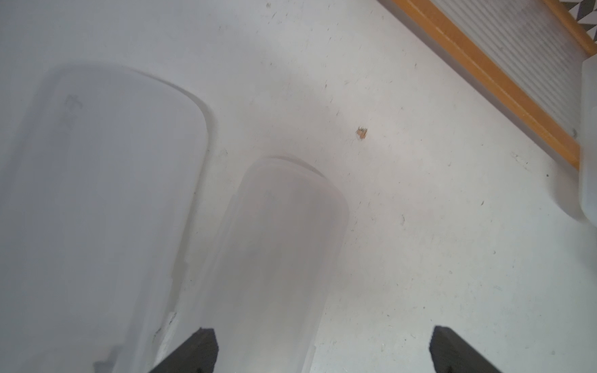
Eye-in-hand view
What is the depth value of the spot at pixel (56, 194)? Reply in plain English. From where the picture was taken, the spot at pixel (56, 194) is about 12.7 centimeters away.
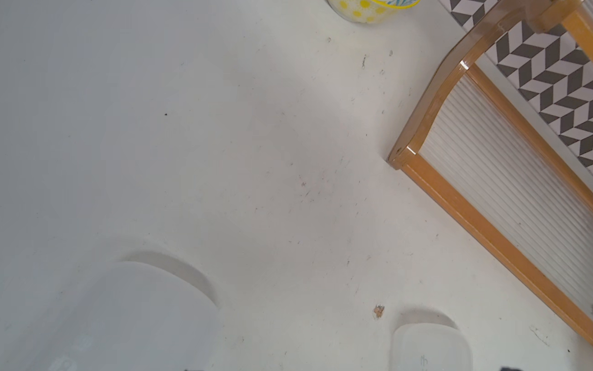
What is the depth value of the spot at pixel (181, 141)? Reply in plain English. From where the picture was taken, the spot at pixel (181, 141) is about 23.8 centimeters away.
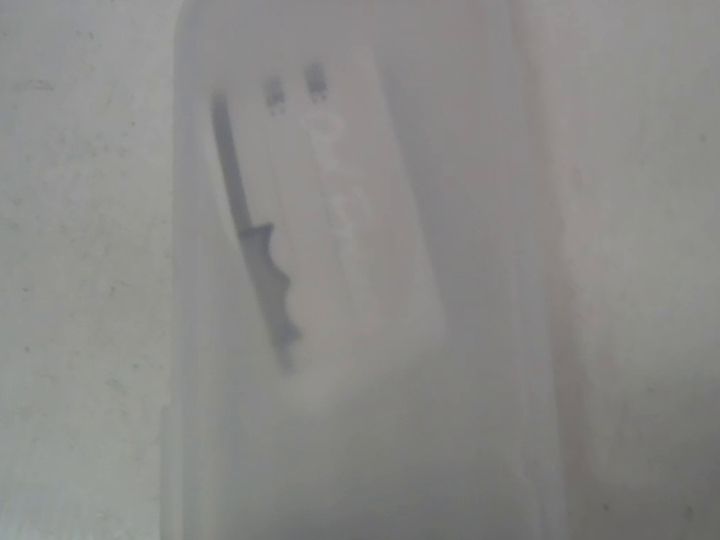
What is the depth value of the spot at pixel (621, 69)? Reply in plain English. From where the picture was taken, the spot at pixel (621, 69) is about 12.3 centimeters away.
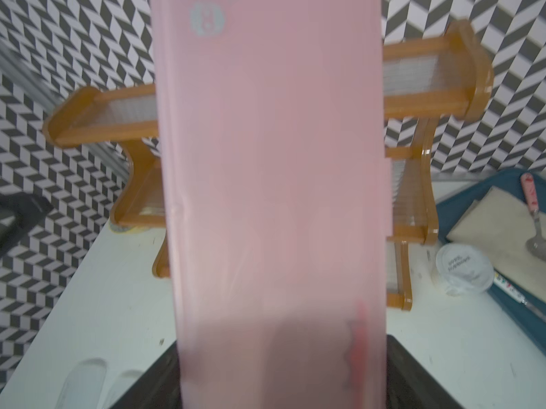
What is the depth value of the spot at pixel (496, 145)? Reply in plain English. From where the picture was taken, the spot at pixel (496, 145) is about 44.4 centimeters away.
